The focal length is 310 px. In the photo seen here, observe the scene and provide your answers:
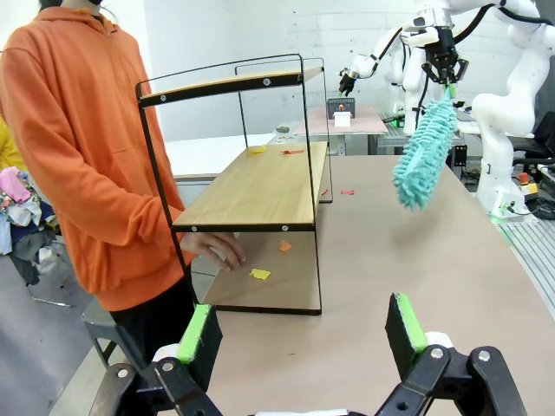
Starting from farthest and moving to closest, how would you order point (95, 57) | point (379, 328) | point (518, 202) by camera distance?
point (518, 202) → point (95, 57) → point (379, 328)

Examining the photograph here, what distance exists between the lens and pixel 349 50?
3.17m

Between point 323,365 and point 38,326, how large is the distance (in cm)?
191.9

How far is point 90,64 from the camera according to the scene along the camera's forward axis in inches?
17.64

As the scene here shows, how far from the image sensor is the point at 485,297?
42.7cm

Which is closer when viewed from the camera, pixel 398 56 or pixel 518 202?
pixel 518 202

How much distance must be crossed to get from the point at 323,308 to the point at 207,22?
9.596 feet

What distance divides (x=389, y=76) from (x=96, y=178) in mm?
2732

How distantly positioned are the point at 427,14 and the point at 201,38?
93.79 inches

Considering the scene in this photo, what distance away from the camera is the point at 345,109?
83.08 inches

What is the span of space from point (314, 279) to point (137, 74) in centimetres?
56.7

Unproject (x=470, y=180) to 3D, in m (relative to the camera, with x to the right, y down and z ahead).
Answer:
(2.042, -0.346, 2.898)

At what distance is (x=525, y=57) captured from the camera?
658 mm

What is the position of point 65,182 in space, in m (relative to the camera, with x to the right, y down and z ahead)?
(-0.324, -0.047, 0.401)

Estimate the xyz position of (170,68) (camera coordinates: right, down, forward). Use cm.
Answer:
(-77.1, -104.0, 199.5)

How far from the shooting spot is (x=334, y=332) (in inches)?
16.70

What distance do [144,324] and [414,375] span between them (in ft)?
2.36

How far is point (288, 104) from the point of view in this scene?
354.8 cm

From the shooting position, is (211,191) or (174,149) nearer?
(211,191)

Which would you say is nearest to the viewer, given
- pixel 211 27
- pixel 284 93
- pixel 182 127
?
pixel 182 127

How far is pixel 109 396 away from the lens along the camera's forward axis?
0.255 ft

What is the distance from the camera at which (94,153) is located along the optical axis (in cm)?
48.1

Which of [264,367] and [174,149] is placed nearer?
[264,367]
